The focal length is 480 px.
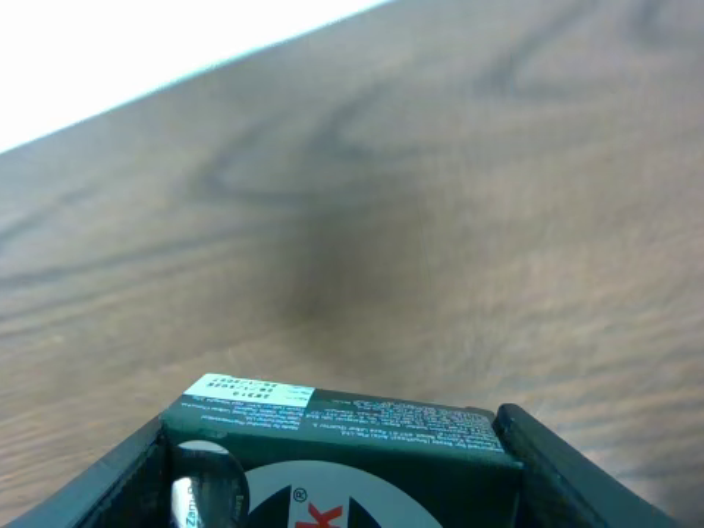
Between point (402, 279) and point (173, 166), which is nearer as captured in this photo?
point (402, 279)

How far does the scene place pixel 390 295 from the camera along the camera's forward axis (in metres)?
0.268

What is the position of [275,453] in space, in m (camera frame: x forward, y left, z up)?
(0.073, 0.012, -0.029)

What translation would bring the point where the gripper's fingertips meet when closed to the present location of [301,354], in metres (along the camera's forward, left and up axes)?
(0.171, 0.023, -0.016)

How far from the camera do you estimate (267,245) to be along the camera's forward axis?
0.950ft

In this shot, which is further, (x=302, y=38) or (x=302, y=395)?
(x=302, y=38)

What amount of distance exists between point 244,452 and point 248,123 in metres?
0.283

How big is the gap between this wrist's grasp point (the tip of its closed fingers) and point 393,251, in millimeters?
188

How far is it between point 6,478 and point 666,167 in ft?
1.367

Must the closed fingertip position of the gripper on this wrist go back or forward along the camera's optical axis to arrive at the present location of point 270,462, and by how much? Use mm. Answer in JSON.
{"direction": "back", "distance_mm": 22}

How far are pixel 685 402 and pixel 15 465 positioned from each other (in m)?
0.363

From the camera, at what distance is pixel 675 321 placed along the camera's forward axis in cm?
24.2

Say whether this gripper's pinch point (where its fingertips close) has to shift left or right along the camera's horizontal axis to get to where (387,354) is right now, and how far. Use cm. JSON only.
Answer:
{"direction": "right", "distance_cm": 2.5}

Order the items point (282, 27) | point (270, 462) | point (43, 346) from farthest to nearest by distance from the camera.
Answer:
point (282, 27) > point (43, 346) > point (270, 462)

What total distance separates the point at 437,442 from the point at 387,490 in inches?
0.43

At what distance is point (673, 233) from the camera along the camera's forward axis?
10.06 inches

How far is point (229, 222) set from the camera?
299 millimetres

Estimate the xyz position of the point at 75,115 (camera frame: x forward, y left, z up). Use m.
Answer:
(0.342, 0.206, 0.111)

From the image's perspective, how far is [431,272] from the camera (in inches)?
10.58

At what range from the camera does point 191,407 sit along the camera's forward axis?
7.8cm

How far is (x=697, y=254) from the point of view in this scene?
0.822 ft

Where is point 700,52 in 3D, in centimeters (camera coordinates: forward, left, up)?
(28.6, -20.2, 12.3)

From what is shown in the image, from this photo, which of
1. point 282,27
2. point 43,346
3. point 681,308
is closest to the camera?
point 681,308

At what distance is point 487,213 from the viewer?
27.4cm

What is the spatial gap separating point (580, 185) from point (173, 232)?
24.6 cm

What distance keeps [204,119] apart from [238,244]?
0.332ft
